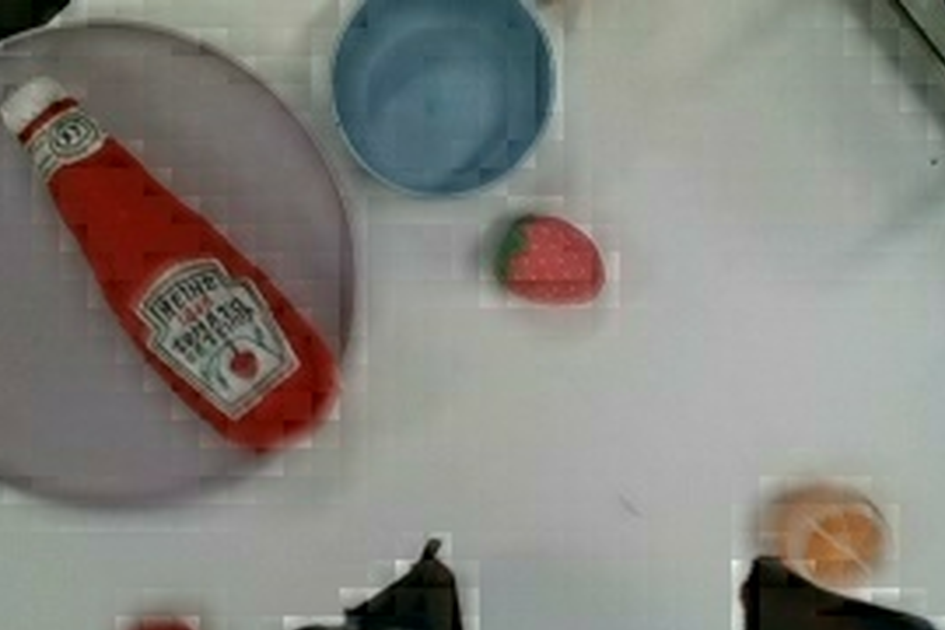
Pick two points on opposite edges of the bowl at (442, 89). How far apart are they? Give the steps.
Physical size ≈ 10.8 cm
Opposite edges: (334, 98), (551, 98)
Apparent size = 551 - 334 = 217 px
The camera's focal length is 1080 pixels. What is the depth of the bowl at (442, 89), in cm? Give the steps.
Depth = focal length * physical size / apparent size = 1080 * 10.8 / 217 = 53.8 cm
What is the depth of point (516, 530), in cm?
55.5
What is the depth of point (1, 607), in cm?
54.7
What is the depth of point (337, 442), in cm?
55.3
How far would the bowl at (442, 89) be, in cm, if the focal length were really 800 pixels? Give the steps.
Depth = focal length * physical size / apparent size = 800 * 10.8 / 217 = 39.8 cm
